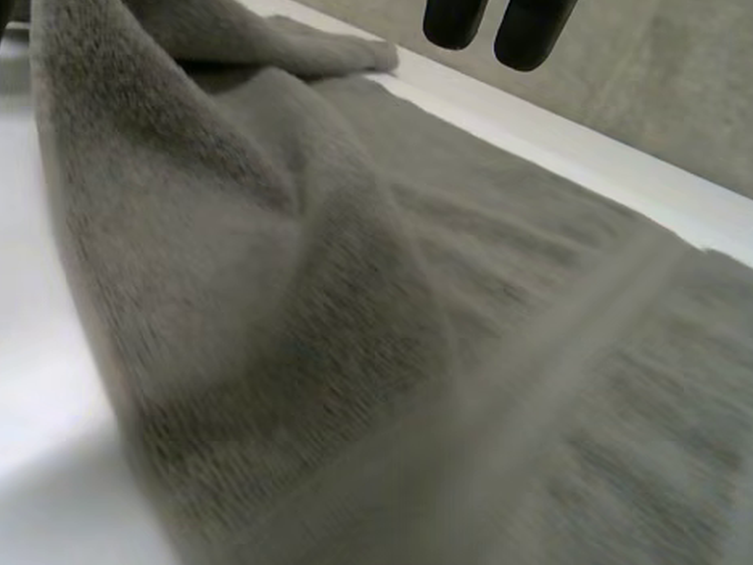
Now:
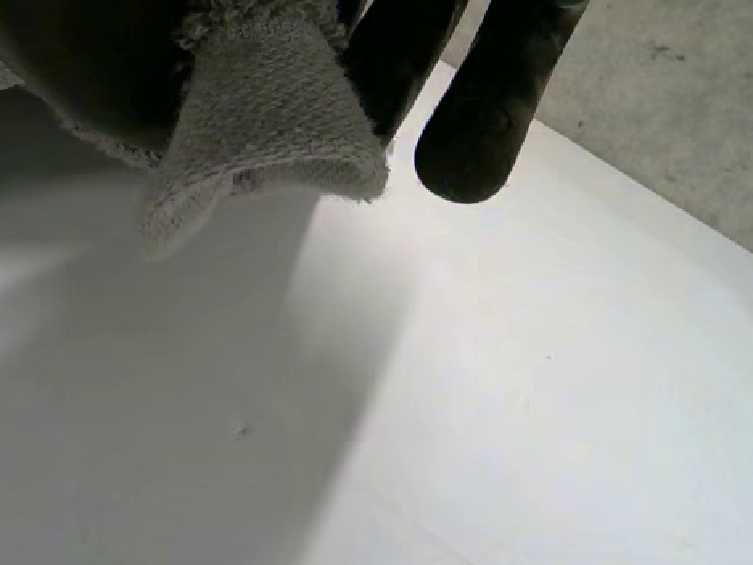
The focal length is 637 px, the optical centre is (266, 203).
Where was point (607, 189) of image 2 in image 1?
out of view
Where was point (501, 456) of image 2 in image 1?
out of view
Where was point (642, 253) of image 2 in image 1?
out of view
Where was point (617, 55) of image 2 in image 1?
out of view
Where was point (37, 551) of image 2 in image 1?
out of view
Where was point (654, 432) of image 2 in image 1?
out of view
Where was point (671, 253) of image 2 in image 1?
out of view
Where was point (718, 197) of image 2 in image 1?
out of view
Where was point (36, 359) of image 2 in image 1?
out of view
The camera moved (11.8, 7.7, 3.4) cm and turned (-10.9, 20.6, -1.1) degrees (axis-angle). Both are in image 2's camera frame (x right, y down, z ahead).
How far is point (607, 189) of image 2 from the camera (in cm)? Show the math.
Same point in image 1: out of view, so can't triangulate
Depth by eye: about 51.4 cm
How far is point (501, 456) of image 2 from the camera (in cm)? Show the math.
Same point in image 1: out of view, so can't triangulate
Depth by eye: about 18.5 cm
